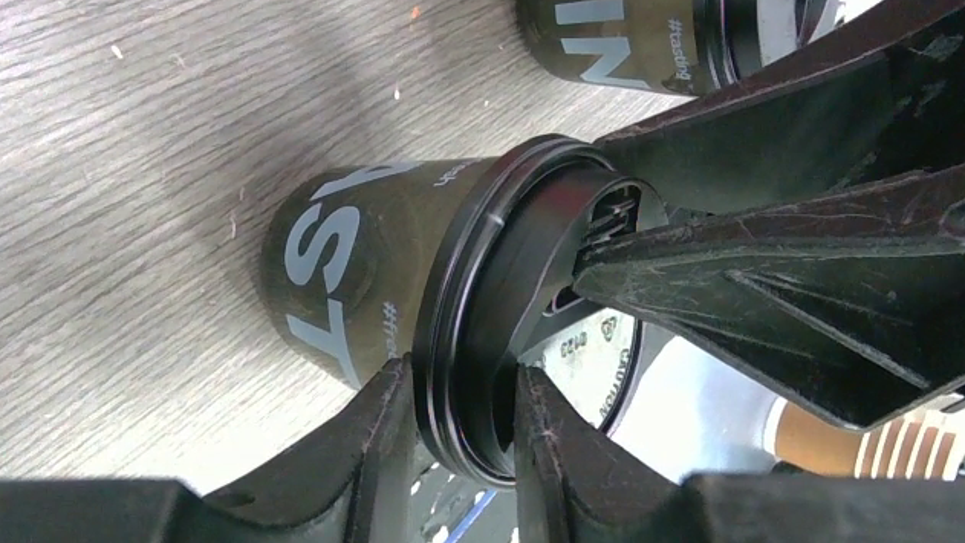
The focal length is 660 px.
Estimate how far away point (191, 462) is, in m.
0.203
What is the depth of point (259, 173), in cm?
20.1
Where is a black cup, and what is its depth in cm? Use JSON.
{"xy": [662, 8], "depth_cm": 21.9}
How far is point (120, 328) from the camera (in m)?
0.178
